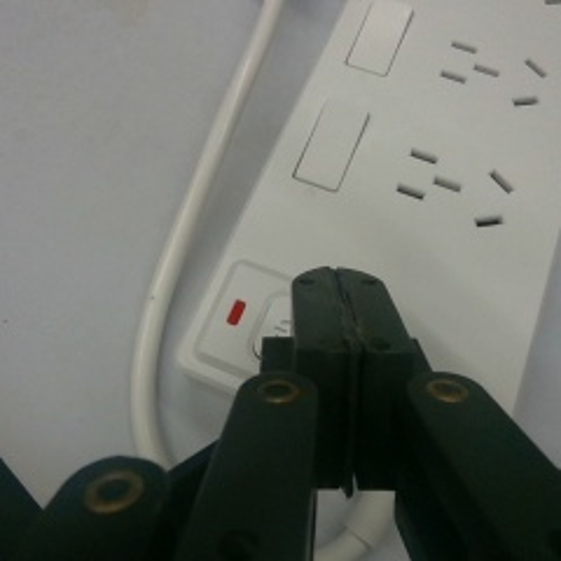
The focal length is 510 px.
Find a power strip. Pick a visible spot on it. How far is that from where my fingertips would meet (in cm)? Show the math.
Where the fingertips would meet: at (329, 309), depth ≈ 11.2 cm
Power strip: at (412, 192), depth ≈ 14.7 cm
Ahead = object depth - fingertip depth = 14.7 - 11.2 = 3.5 cm
Right of the fingertips ≈ 2.7 cm
Down from the fingertips ≈ -3.2 cm
Distance = √(ahead² + right² + down²) = √(3.5² + 2.7² + (-3.2)²) = 5.5 cm
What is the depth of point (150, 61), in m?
0.194
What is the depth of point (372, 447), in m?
0.077
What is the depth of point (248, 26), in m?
0.199
